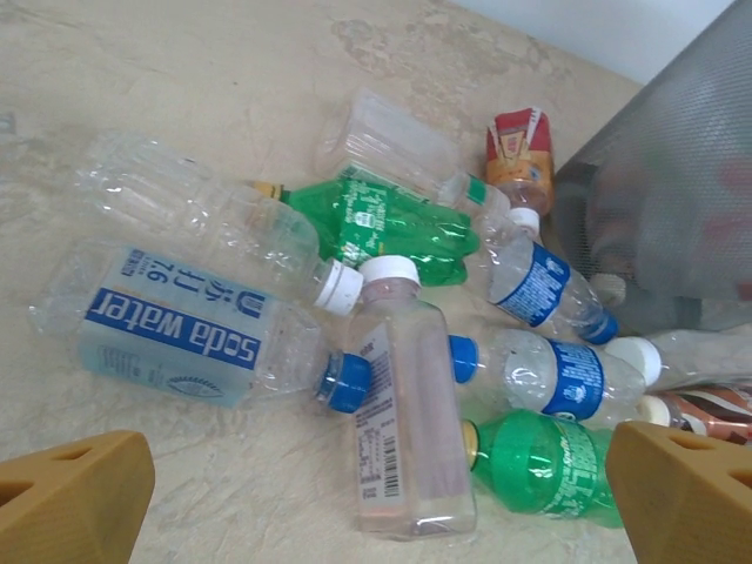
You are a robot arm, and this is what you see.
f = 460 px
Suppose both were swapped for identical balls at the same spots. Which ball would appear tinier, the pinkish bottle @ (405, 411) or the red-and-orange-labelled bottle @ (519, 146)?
the red-and-orange-labelled bottle
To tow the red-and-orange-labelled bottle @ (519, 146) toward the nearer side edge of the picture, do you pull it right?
yes
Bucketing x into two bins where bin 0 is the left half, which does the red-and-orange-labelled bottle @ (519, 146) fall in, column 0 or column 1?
column 1
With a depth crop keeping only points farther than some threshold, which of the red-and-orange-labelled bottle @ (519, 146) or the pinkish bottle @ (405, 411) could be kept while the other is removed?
the red-and-orange-labelled bottle
